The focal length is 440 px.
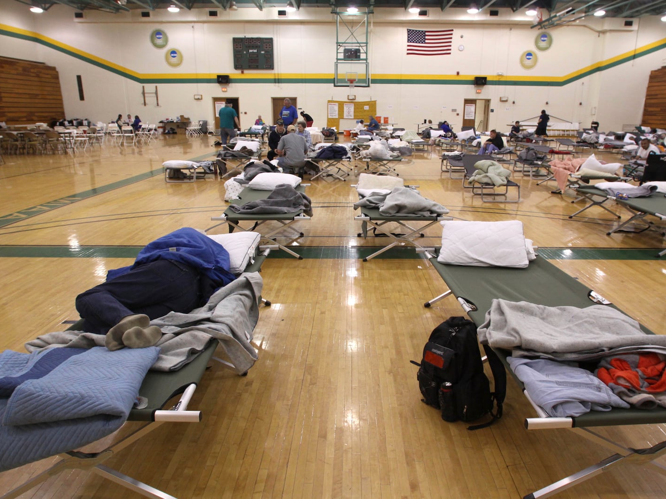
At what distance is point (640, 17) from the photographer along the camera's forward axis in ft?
59.5

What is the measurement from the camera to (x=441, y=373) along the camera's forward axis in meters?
2.25

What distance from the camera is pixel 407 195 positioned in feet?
14.5

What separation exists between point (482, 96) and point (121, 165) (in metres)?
15.5

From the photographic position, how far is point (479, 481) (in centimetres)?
189

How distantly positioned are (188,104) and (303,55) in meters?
5.68

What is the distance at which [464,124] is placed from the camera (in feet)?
66.2

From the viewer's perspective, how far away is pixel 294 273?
13.9 feet

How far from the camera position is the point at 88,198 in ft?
24.4

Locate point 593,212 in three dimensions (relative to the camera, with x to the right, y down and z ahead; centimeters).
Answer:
(398, -57, 660)

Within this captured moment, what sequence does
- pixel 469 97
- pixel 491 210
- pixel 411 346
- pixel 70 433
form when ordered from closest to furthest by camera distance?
pixel 70 433
pixel 411 346
pixel 491 210
pixel 469 97

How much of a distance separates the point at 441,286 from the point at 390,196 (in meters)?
1.11

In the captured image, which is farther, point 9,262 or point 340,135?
point 340,135

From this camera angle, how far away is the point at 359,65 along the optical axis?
19454 mm

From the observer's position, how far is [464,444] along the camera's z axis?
2103mm

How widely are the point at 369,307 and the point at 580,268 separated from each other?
2.31m

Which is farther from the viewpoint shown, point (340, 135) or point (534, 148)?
point (340, 135)

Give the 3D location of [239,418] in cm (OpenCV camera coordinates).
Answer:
(-49, 88, 231)

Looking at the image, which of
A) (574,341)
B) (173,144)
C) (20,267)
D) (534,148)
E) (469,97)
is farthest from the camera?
(469,97)

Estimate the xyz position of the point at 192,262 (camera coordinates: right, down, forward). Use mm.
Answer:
(-822, 74, 2622)

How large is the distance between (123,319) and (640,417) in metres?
2.21

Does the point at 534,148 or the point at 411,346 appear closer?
the point at 411,346

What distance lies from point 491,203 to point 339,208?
8.36ft
